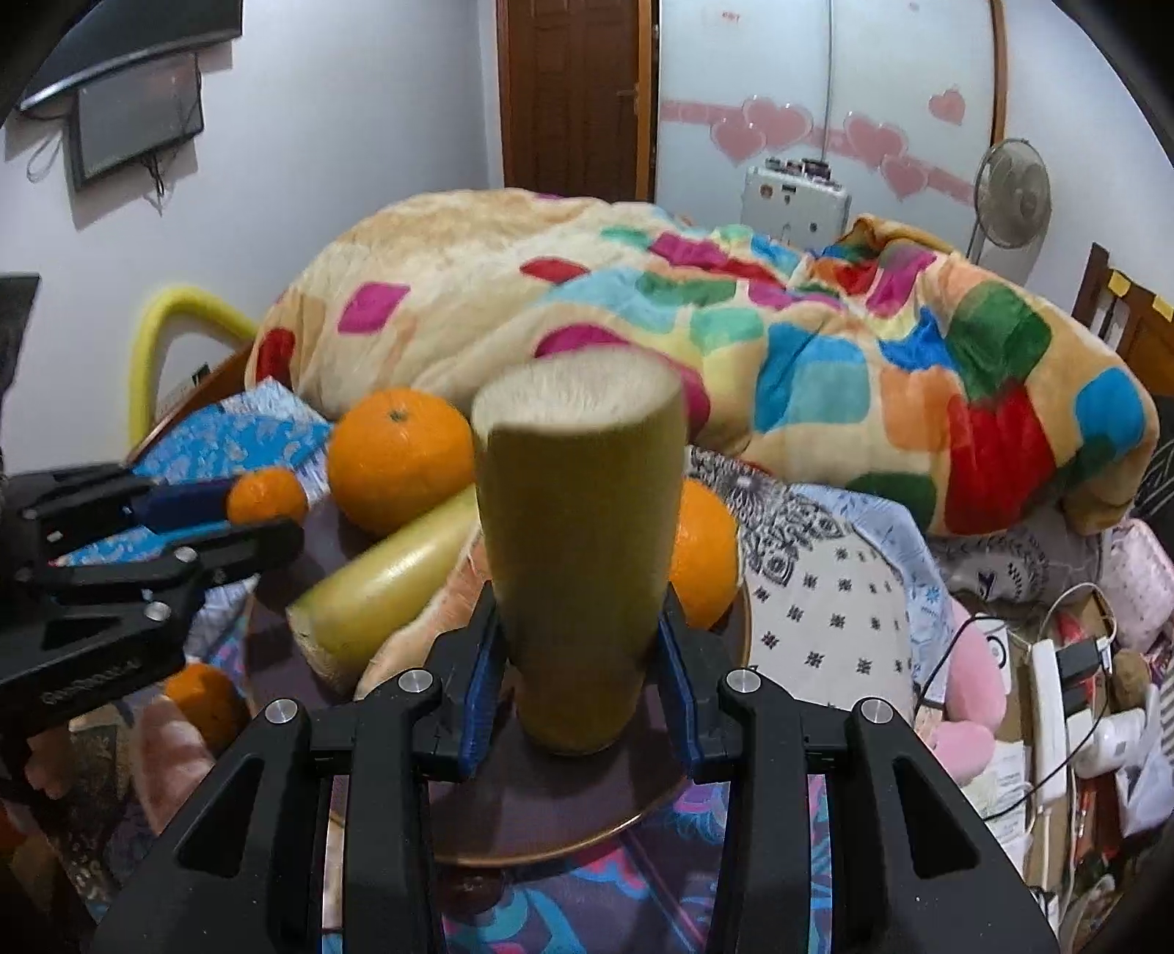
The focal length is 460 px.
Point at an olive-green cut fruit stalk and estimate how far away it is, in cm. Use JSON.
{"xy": [580, 558], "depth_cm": 7.0}
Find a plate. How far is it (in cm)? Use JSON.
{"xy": [588, 800], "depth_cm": 10.6}
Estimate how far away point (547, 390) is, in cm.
6.6
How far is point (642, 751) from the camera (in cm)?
11.9
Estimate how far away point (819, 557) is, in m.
0.177
